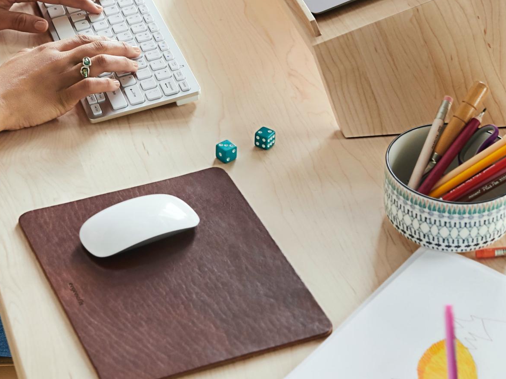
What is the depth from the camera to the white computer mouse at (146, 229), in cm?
148.6
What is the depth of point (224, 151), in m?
1.589
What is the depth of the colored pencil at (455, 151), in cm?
149.1
